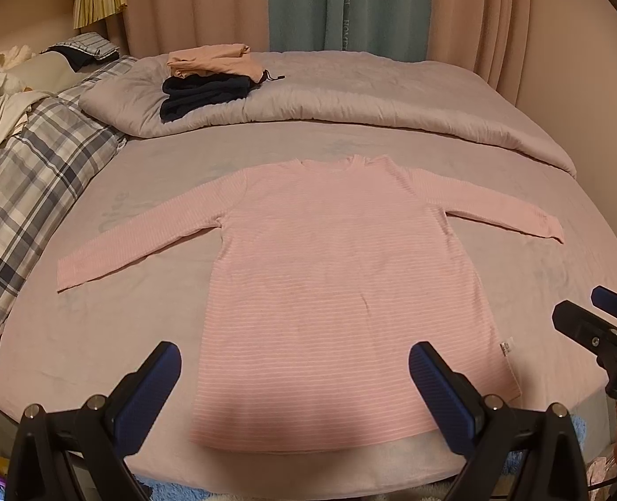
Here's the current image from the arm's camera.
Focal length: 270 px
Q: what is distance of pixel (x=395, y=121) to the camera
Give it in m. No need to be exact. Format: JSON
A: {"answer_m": 0.59}
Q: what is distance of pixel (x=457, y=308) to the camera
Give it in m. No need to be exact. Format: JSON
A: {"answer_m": 0.29}
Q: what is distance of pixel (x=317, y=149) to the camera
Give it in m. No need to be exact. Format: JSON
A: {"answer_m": 0.53}
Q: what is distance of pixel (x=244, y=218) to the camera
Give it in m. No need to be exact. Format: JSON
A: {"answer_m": 0.40}
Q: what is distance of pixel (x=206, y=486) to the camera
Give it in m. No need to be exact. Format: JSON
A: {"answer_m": 0.18}
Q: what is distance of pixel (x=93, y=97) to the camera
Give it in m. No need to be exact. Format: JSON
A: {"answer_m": 0.47}
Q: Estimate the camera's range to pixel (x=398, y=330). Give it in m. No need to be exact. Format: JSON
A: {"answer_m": 0.28}
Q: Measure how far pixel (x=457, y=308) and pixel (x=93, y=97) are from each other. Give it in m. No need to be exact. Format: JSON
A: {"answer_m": 0.92}
